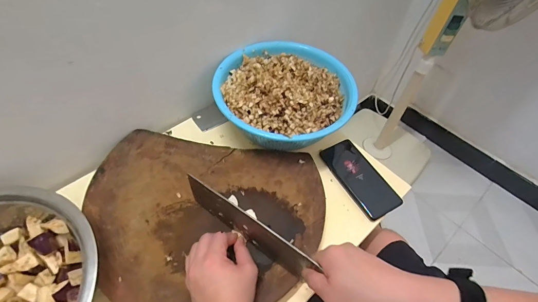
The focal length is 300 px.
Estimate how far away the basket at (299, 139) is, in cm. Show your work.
Endpoints: (212, 96), (358, 96)
True span ≈ 28.3 cm
Span in pixels = 358 - 212 = 146 px
Depth = focal length * true span / span in pixels = 300 * 28.3 / 146 = 58.2 cm
